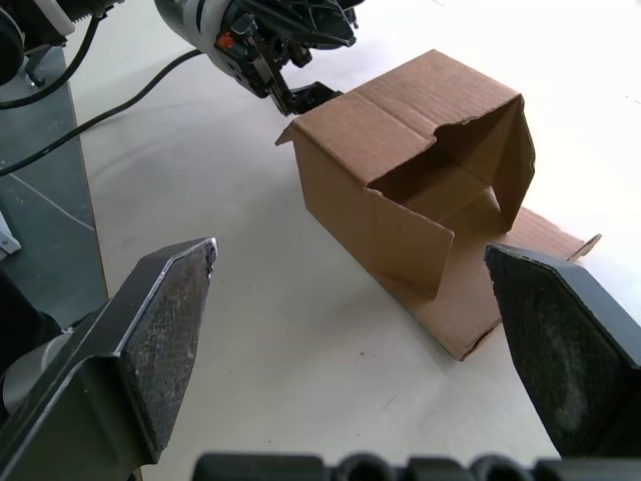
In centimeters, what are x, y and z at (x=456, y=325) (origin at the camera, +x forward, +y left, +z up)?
(18.3, -6.2, -3.9)

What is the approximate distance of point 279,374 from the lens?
0.581ft

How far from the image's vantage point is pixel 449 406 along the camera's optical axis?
15.7 cm

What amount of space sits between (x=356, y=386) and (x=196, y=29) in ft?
0.729

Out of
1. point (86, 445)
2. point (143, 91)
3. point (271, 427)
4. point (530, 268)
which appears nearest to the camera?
point (86, 445)

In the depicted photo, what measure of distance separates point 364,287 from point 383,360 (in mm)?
39

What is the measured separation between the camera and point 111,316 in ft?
0.213

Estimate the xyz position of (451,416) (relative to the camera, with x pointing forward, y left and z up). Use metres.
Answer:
(0.155, -0.050, -0.069)

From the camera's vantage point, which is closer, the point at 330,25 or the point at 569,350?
the point at 569,350

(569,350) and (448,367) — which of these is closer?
(569,350)

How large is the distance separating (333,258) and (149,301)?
14.9cm

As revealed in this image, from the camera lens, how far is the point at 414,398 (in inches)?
6.37

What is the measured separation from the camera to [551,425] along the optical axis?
7.5 centimetres

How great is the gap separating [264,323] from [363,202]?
3.04 inches

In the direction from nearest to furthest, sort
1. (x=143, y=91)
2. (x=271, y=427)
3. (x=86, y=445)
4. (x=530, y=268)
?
(x=86, y=445) < (x=530, y=268) < (x=271, y=427) < (x=143, y=91)

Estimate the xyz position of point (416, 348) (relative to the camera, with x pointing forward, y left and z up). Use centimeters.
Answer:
(17.4, -4.1, -4.7)

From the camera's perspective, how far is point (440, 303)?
0.624ft

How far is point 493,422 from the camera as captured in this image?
0.494 feet

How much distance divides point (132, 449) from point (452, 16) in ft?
1.354

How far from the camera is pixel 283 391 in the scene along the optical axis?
0.172 metres

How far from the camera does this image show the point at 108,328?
0.205ft

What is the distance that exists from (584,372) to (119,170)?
12.41 inches
